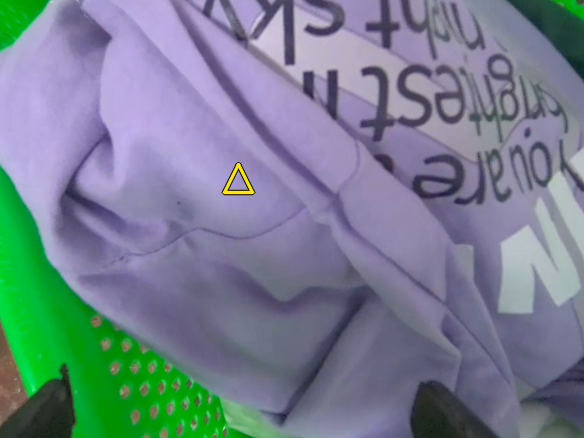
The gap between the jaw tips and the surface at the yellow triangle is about 1.9 in.
